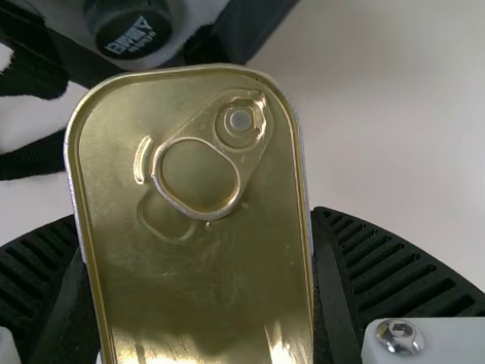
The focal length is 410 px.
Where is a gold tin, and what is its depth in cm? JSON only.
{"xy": [183, 157], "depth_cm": 9.4}
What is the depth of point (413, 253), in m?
0.090
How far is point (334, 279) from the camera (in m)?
0.086
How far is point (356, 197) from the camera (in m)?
0.259
